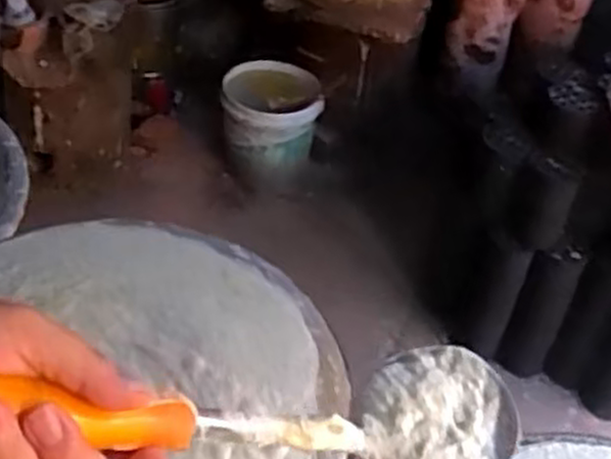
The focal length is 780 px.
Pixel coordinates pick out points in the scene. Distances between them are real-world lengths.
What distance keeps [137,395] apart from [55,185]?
5.891 ft

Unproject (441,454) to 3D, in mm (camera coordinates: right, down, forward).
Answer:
(79, 129, 476)

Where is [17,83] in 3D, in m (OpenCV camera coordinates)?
(-0.669, -0.341, 1.783)

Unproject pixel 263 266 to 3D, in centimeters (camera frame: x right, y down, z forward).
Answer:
(-4.2, 3.4, 77.8)

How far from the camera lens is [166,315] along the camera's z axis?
2.228ft

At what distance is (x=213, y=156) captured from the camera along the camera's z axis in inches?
83.66

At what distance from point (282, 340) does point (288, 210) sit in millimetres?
1287

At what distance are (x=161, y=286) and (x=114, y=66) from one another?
53.46 inches

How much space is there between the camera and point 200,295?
0.708 meters

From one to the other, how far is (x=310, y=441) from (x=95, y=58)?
156.4cm

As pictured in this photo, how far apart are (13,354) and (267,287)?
1.444ft

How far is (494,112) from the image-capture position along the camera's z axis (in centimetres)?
155.5

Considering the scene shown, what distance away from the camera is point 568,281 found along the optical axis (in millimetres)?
1551

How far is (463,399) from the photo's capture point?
0.503 meters

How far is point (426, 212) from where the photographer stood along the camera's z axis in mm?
1720

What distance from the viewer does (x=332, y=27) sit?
1.989 metres

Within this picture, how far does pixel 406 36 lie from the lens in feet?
6.581

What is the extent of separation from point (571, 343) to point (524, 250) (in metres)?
0.267
